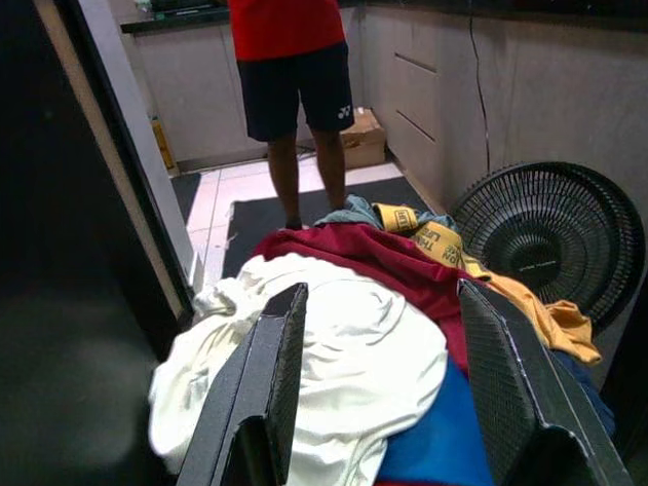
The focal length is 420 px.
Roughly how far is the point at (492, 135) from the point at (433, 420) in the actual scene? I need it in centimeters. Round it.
roughly 106 cm

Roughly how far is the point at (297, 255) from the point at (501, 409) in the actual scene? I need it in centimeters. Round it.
roughly 36 cm

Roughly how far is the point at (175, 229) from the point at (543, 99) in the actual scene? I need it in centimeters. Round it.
roughly 108 cm

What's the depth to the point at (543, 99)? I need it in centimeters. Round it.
roughly 93 cm

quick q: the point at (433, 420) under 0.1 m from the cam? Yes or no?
no

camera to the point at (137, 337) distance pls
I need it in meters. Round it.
roughly 0.38 m

